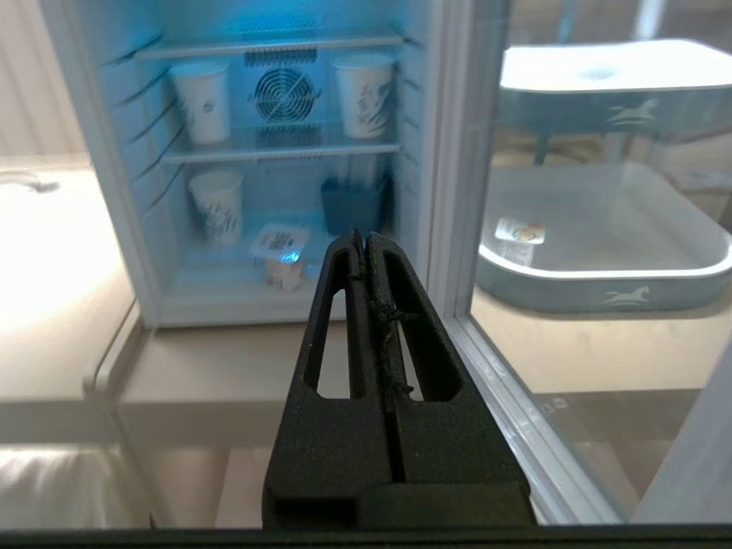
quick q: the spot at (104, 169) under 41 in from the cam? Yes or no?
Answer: yes
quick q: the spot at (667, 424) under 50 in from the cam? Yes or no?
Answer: yes
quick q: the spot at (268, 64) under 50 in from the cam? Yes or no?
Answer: yes
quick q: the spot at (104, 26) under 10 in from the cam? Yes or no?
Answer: no
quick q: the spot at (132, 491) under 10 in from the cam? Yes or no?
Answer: no
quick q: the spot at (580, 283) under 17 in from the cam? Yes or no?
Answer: no
